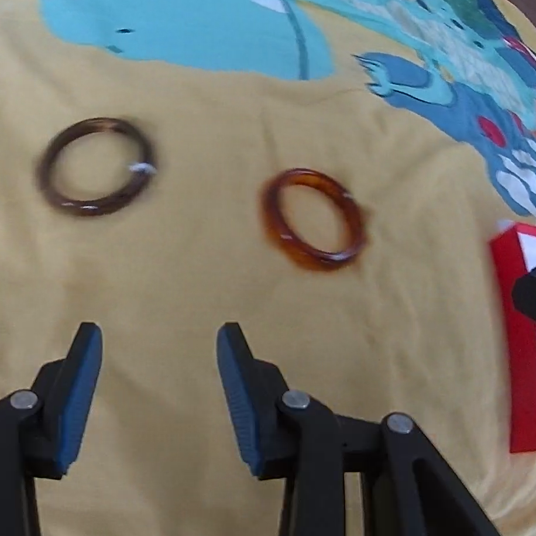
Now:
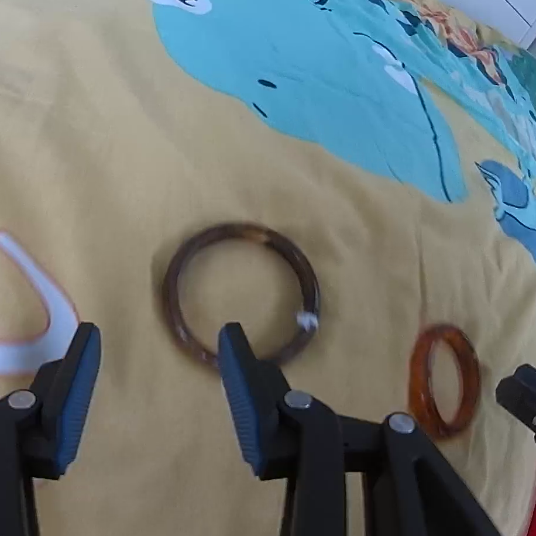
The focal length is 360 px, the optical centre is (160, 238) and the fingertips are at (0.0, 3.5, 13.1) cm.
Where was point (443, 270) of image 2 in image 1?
[300, 131]
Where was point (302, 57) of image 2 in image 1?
[165, 6]
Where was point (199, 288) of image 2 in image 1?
[65, 165]
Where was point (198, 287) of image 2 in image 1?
[64, 164]
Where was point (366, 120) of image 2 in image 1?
[218, 37]
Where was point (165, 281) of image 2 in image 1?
[41, 165]
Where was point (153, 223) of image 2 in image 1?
[33, 133]
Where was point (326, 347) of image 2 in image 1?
[164, 188]
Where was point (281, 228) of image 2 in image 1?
[122, 116]
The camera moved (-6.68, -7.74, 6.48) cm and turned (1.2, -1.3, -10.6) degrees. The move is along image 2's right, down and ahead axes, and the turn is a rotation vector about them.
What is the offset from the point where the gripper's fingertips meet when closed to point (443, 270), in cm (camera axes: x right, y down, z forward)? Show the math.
Match in image 1: (300, 131)
Lens distortion: too large to triangulate
Depth by eye ~ 18.5 cm
Right of the camera ~ 18.9 cm
Down from the camera ~ 2.1 cm
Offset = (right, down, depth) - fingertips = (18.9, 2.1, 18.5) - (0.0, 3.5, 13.1) = (18.9, -1.4, 5.4) cm
Would closing now pinch that exact spot? no
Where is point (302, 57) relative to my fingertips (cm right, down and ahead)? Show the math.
Match in image 1: (165, 6)
Lens distortion: too large to triangulate
Depth by eye ~ 26.4 cm
Right of the camera ~ 12.2 cm
Down from the camera ~ -15.5 cm
Offset = (right, down, depth) - fingertips = (12.2, -15.5, 26.4) - (0.0, 3.5, 13.1) = (12.2, -19.0, 13.3) cm
Would closing now pinch that exact spot? no
